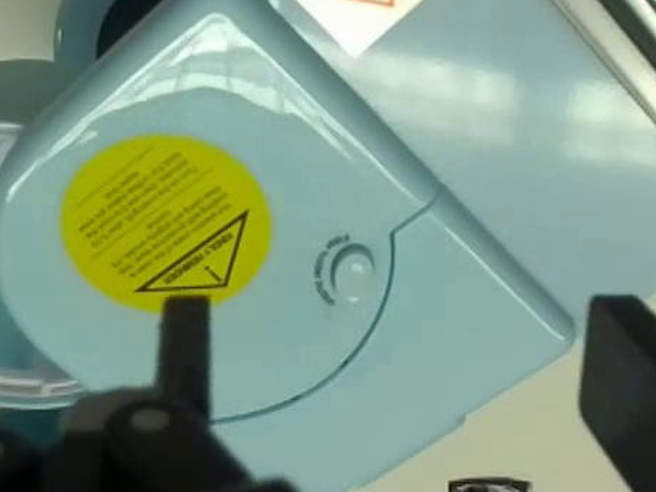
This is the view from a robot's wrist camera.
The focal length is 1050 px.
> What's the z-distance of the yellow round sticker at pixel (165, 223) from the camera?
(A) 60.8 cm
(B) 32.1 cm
B
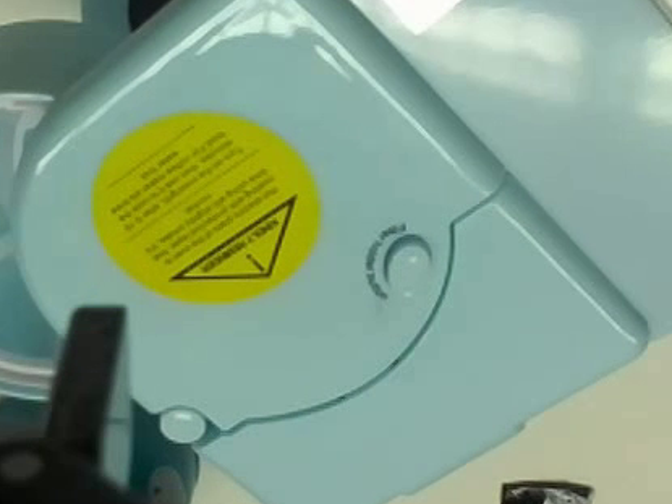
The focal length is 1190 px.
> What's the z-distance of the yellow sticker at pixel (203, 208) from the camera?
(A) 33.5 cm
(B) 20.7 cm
A
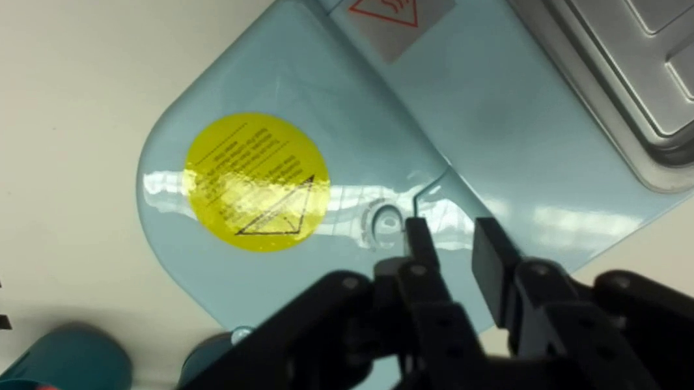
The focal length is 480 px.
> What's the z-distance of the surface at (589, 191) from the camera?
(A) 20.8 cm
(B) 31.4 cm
A
